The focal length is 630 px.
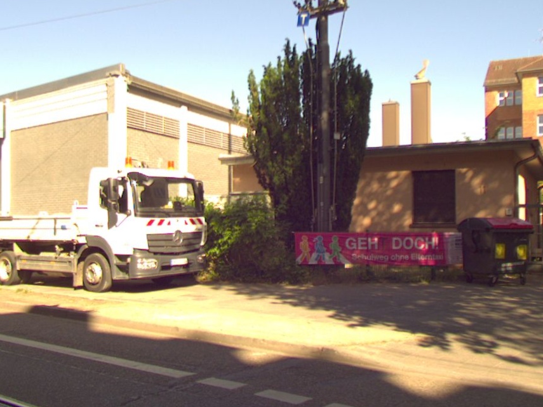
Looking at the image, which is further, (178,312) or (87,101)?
(87,101)

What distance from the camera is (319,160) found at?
14.7 m

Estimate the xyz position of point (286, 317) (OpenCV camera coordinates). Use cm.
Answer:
(22, 177, 1009)

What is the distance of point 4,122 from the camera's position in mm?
21295

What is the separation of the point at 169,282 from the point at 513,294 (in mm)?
7386

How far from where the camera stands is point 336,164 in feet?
49.9

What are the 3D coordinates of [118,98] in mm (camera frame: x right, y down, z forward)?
(-4400, -2924, 17931)

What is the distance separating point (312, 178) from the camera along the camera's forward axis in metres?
15.1

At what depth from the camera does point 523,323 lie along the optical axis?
966 centimetres

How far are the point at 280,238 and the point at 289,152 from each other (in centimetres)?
200

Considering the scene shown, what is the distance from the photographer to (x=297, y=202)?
1508 cm

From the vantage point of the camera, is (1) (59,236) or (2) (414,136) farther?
(2) (414,136)

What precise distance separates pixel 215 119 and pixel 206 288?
31.6 feet

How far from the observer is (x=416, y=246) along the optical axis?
14.5 meters

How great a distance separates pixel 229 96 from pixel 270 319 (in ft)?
24.2

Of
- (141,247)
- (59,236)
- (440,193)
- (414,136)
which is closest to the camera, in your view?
(141,247)

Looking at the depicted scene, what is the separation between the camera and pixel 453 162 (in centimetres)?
1772

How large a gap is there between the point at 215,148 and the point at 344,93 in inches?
340

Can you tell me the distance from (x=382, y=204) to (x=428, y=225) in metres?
1.38

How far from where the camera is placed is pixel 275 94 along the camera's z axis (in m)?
15.4

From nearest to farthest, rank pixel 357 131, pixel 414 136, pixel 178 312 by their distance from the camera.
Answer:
pixel 178 312, pixel 357 131, pixel 414 136

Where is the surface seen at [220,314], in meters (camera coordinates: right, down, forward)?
(-0.87, 1.82, 10.57)

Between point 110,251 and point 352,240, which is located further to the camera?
point 352,240
